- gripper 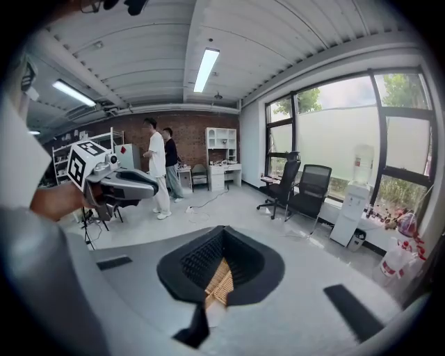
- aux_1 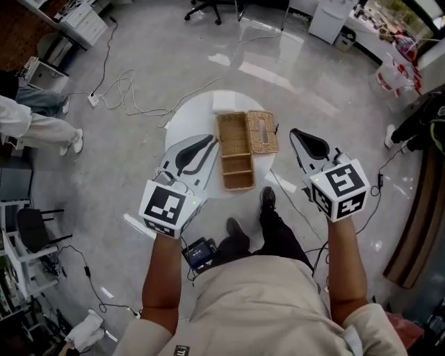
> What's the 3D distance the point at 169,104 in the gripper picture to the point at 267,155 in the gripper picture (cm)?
317 centimetres
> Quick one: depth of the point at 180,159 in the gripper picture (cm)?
303 centimetres
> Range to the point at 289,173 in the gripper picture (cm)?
155 centimetres
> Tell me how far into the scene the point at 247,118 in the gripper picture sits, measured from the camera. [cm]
314 centimetres
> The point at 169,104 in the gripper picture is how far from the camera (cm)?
241 centimetres
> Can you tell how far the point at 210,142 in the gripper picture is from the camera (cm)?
321 centimetres
